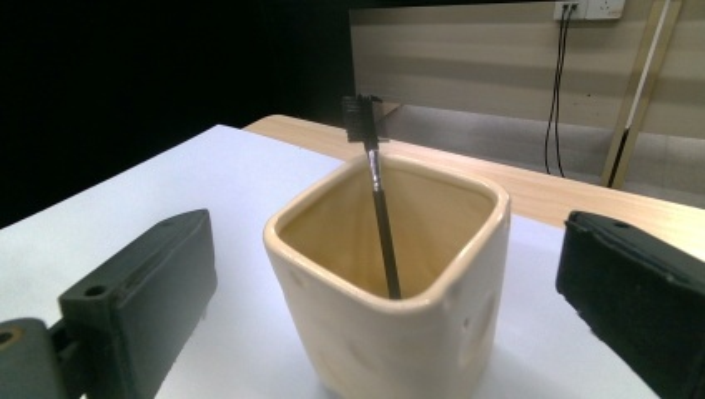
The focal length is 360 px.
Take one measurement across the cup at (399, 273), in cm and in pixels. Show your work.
Real span: about 9.8 cm
Opposite edges: (268, 255), (500, 288)
Span in the image = sqrt((500 - 268)^2 + (288 - 255)^2) = 234 px
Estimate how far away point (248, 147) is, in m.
0.474
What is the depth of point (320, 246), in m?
0.180
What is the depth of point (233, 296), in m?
0.266
